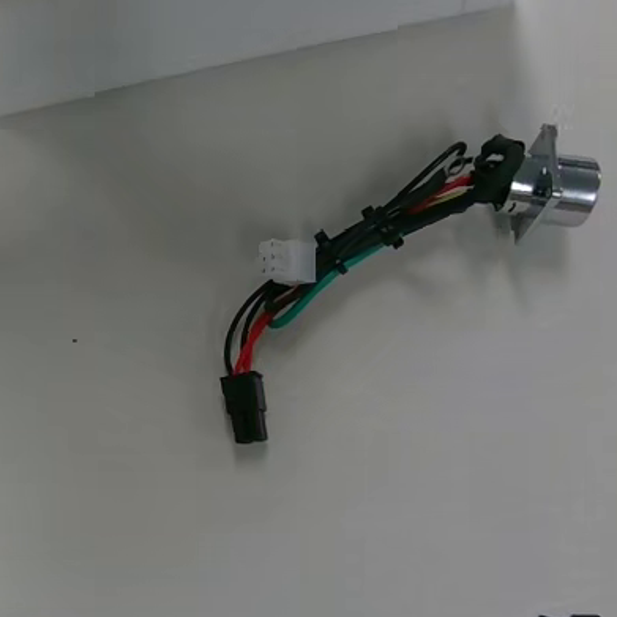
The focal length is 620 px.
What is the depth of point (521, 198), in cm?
21.9
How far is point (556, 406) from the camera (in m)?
0.23
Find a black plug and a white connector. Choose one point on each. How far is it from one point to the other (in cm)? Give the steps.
Black plug: pixel (246, 403), depth ≈ 23.1 cm
White connector: pixel (291, 262), depth ≈ 21.9 cm
Offset in the image plane ≈ 5.3 cm
Depth offset = 23.1 - 21.9 = 1.2 cm
Straight-line distance = sqrt(offset in the image plane^2 + depth offset^2) = sqrt(5.3^2 + 1.2^2) = 5.4 cm
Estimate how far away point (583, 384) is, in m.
0.23
